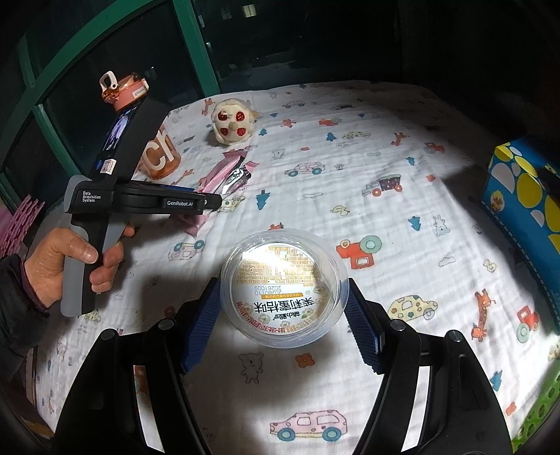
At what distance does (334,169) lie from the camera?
272 mm

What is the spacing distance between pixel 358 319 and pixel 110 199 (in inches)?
6.99

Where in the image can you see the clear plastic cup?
(285, 287)

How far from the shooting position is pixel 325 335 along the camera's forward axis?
0.147 metres

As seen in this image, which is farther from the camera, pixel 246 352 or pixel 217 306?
pixel 246 352

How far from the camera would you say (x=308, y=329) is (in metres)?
0.097

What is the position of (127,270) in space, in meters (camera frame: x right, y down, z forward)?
(-0.206, 0.060, 0.230)

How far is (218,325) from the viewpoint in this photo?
168 millimetres

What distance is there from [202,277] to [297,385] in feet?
0.450

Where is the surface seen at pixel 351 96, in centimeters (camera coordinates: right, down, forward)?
(17.1, -32.2, 44.5)

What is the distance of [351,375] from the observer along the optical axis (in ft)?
0.400

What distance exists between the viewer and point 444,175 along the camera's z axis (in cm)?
22.4

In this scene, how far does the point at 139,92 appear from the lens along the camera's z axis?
24.8 cm

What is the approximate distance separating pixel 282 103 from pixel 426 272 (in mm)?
488

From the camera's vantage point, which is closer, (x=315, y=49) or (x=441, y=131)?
(x=441, y=131)

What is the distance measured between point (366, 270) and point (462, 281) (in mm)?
98

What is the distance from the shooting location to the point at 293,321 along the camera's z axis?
0.331 feet

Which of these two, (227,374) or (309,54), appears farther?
(309,54)
